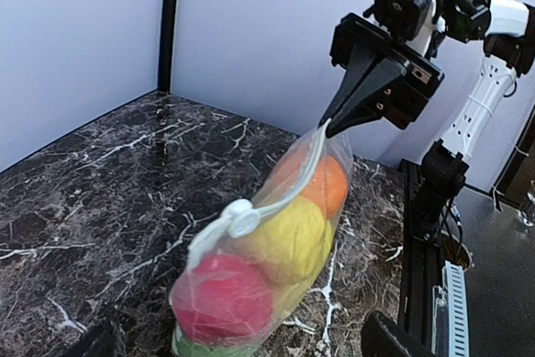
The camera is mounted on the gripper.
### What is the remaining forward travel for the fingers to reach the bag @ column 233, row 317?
2.7in

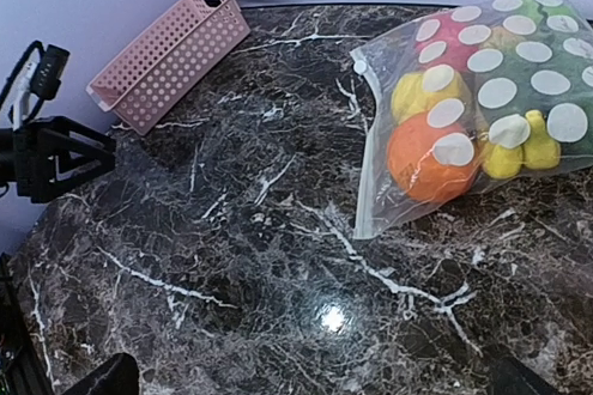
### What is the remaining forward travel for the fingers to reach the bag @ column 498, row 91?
8.1in

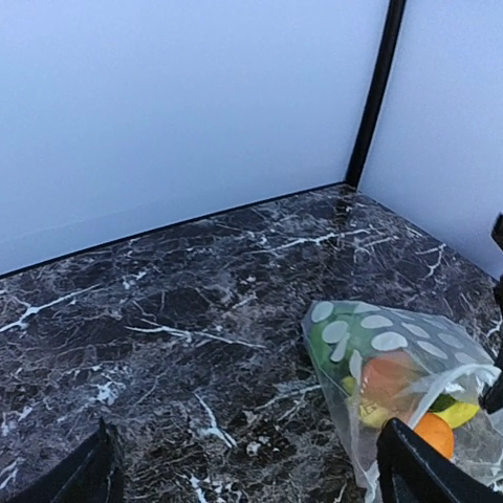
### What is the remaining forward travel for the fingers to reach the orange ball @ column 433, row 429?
4.3in

